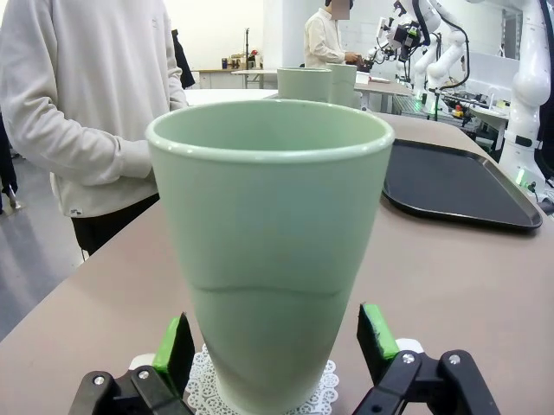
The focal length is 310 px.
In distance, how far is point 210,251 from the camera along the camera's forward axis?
3.62 inches

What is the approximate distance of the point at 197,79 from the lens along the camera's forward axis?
4310 millimetres

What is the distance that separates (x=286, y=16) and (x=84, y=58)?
3823 mm

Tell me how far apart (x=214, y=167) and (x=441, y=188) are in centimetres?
46.0

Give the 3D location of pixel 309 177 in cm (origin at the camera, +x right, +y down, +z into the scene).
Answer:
(0.8, -0.8, 7.7)

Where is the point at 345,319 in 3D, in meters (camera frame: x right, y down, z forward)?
(0.054, 0.085, 0.230)

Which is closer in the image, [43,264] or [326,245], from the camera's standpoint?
[326,245]

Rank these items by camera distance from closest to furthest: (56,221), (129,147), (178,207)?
1. (178,207)
2. (129,147)
3. (56,221)

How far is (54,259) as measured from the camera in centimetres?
156.6

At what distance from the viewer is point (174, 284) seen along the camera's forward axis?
0.262m

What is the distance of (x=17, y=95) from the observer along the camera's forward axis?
346mm

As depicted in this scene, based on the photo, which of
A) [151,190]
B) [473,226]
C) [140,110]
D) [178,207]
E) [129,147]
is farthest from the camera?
[151,190]

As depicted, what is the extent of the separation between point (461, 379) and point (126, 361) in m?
0.204

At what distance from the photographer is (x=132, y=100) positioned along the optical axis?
53.1 centimetres

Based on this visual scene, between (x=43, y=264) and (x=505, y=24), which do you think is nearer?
(x=43, y=264)

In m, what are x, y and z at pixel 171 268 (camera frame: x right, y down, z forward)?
(-0.098, 0.054, 0.281)

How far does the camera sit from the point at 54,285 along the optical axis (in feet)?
4.489

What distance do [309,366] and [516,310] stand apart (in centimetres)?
22.5

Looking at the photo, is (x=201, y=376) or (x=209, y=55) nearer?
(x=201, y=376)

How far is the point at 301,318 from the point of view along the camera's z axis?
0.107m

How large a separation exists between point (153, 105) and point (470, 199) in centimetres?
61.0

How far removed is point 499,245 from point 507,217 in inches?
3.50

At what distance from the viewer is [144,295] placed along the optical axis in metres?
0.247
